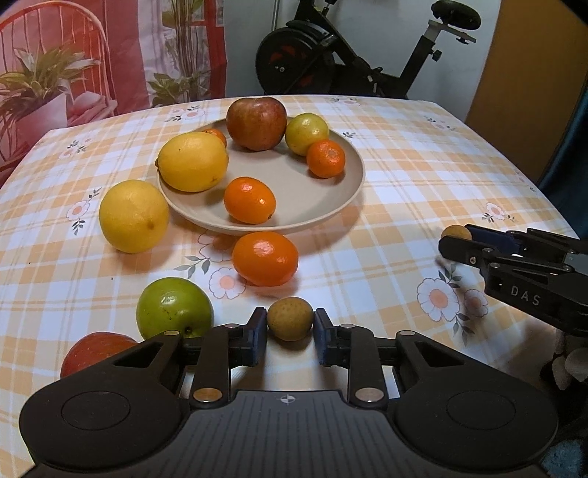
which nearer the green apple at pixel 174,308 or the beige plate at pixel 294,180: The green apple
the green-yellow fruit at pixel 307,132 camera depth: 26 cm
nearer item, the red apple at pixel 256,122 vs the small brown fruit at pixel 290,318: The small brown fruit
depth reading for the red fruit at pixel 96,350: 10 cm
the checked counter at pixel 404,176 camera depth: 29 cm
